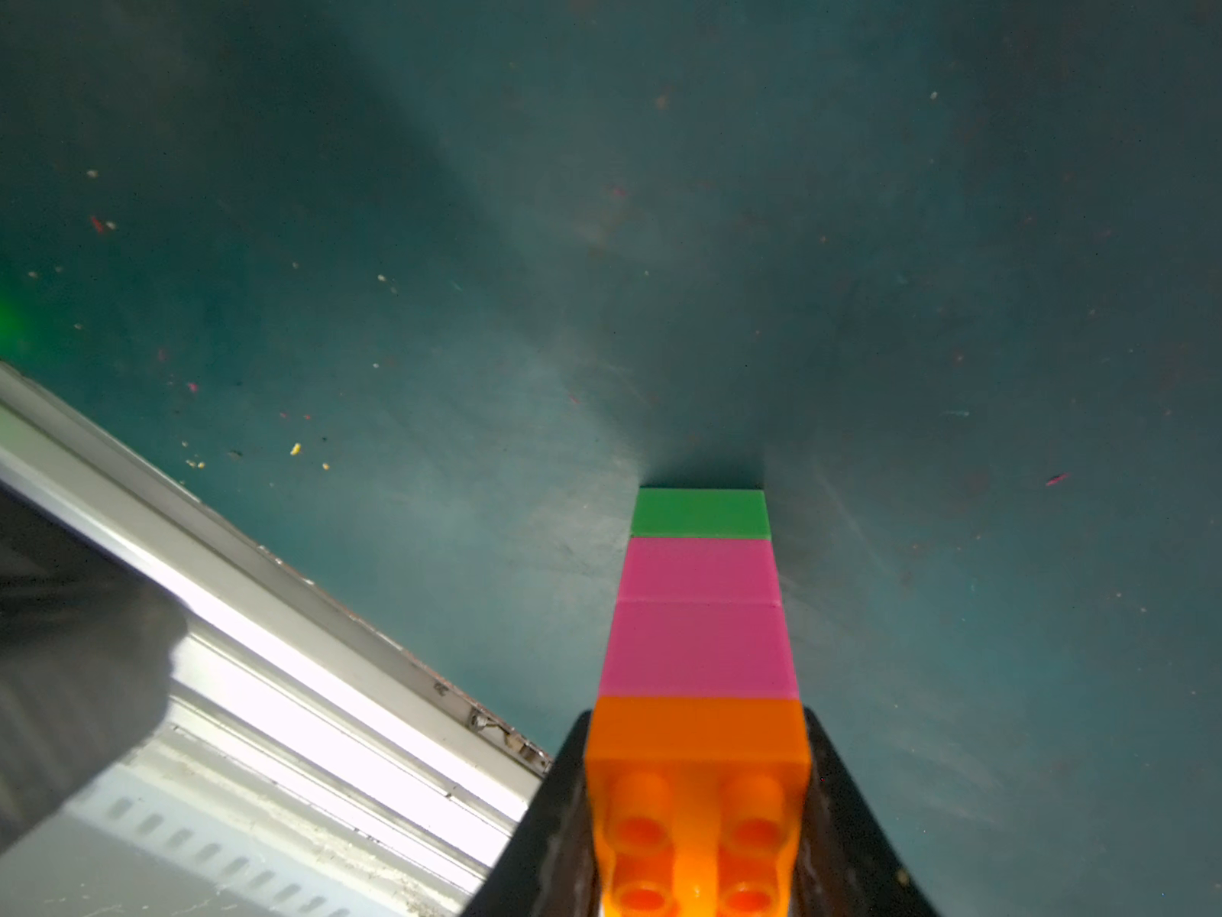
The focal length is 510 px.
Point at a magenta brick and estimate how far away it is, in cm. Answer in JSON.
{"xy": [683, 647], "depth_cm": 8.4}
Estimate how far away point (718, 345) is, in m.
0.116
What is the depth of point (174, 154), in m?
0.102
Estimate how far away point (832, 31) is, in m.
0.093
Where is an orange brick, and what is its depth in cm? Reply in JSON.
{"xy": [693, 766], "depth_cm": 6.8}
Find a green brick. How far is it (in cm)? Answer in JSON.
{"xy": [673, 513], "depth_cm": 11.7}
